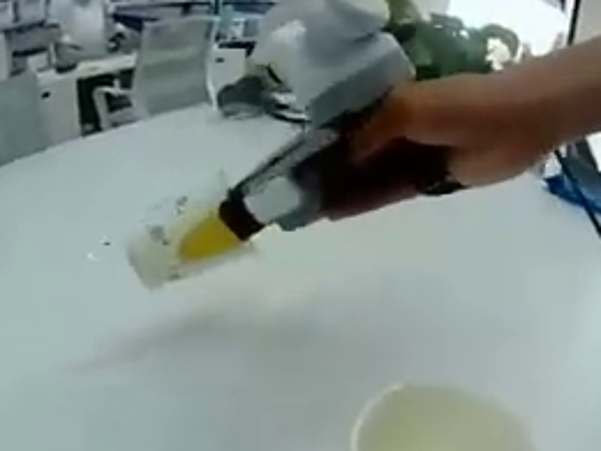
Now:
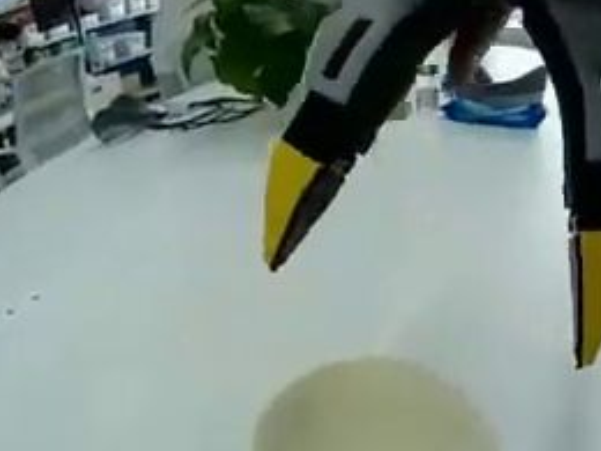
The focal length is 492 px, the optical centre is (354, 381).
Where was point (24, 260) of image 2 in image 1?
[128, 201]
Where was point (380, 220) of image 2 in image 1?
[468, 268]
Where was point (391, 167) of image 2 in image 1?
[489, 217]
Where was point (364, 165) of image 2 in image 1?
[462, 206]
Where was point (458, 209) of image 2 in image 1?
[539, 278]
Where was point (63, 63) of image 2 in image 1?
[195, 25]
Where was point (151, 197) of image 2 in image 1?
hidden
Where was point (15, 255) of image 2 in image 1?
[119, 194]
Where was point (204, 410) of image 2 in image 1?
[278, 385]
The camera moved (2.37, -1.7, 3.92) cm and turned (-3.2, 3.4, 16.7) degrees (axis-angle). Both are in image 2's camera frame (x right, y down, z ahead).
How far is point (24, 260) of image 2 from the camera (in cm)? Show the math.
Same point in image 1: (128, 201)
Lens distortion: too large to triangulate
Depth ≈ 53.4 cm
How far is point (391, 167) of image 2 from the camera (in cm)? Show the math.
Same point in image 1: (489, 217)
Lens distortion: too large to triangulate
Depth ≈ 59.5 cm
